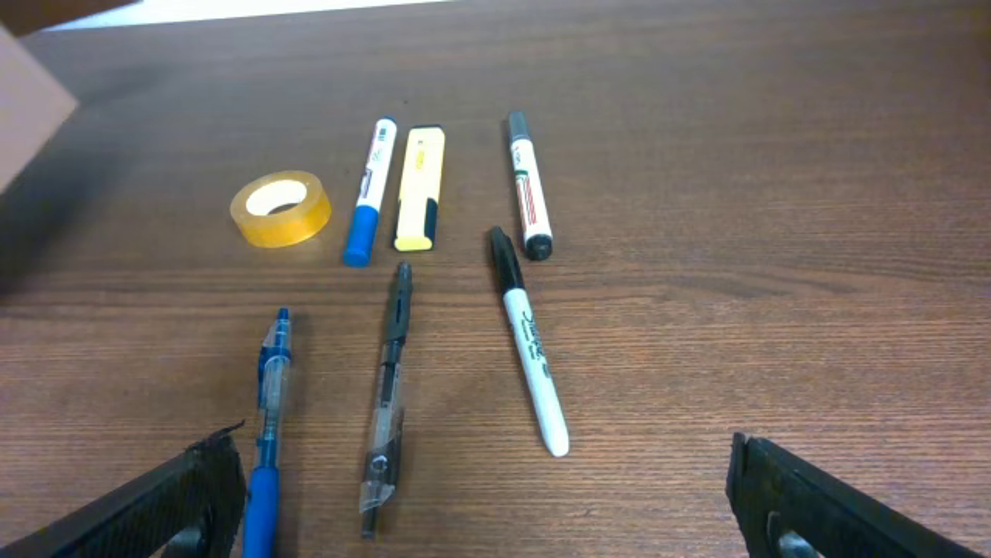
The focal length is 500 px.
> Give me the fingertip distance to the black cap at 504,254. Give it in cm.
19.3 cm in a straight line.
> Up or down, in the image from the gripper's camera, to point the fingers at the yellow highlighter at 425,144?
Up from the camera's view.
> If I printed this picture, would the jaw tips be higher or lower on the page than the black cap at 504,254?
In the picture, the jaw tips appear lower than the black cap at 504,254.
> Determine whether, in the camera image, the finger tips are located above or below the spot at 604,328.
The finger tips appear below the spot at 604,328 in the camera image.
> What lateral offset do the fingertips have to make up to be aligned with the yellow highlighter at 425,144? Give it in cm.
Probably 4.7 cm to the left.
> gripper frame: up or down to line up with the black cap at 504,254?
It's down in the gripper's frame.
